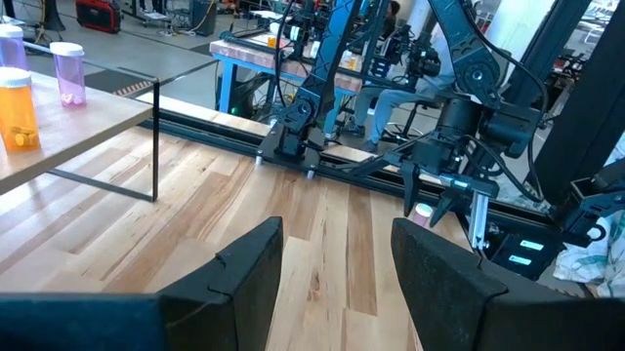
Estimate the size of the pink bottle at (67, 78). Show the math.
Real size: about 6.5 cm
Edges: (66, 43), (69, 106)
Size in pixels = sqrt((69 - 66)^2 + (106 - 43)^2) = 63 px
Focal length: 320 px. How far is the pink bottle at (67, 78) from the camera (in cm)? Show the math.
Distance = focal length * real size / size in pixels = 320 * 6.5 / 63 = 33.0 cm
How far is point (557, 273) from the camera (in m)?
2.049
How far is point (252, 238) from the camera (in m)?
0.085
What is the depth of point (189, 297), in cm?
5.6
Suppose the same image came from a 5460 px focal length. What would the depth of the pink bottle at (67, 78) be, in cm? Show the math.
Distance = focal length * real size / size in pixels = 5460 * 6.5 / 63 = 563.3 cm
